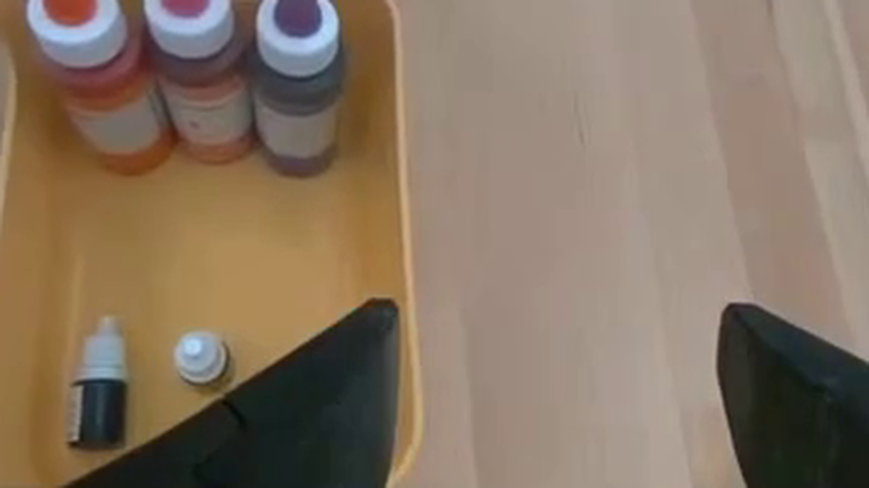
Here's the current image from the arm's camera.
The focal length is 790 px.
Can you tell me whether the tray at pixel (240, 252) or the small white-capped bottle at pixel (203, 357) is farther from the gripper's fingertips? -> tray
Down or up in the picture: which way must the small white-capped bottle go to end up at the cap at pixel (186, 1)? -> up
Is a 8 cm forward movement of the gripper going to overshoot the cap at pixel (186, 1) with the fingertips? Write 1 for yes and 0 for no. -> 0
